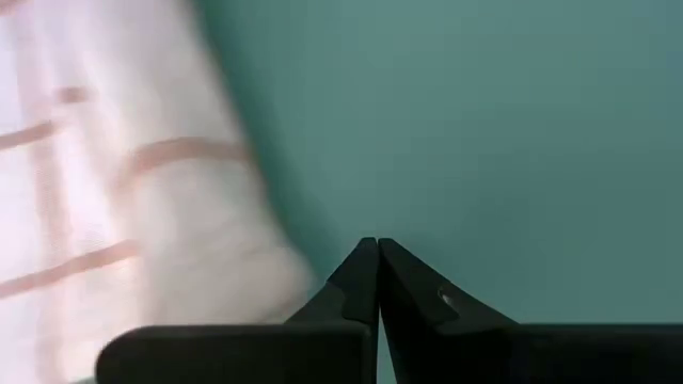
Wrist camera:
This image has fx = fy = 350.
- depth to point x=69, y=110 (centimeters): 13.5
- depth to point x=402, y=358 (centimeters): 7.7
- depth to point x=142, y=243 (centimeters): 12.4
- depth to point x=25, y=90 (centimeters): 13.9
- depth to point x=129, y=72 (centimeters): 13.1
- depth to point x=438, y=99 (centimeters): 13.2
